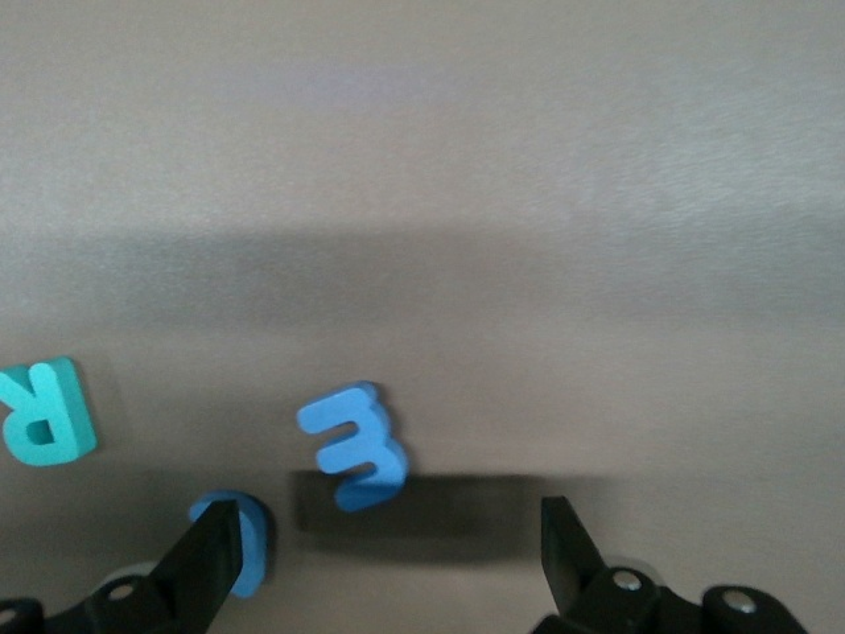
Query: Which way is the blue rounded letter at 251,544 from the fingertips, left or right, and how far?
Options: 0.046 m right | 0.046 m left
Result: 0.046 m left
